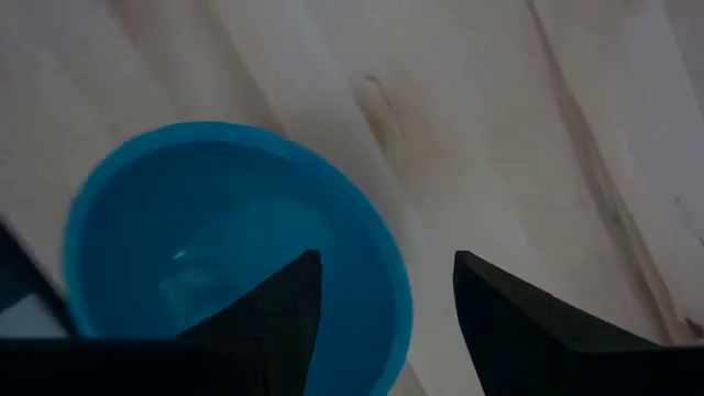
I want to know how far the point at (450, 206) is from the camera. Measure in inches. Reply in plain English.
The depth is 7.3 inches.
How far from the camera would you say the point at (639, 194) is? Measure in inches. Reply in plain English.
Maybe 6.7 inches.
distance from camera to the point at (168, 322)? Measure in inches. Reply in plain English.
Approximately 7.4 inches.
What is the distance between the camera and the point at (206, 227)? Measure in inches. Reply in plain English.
Around 7.4 inches.
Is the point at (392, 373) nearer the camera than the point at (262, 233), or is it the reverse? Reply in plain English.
That would be the point at (392, 373).
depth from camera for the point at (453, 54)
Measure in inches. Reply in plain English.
I'd say 6.5 inches.
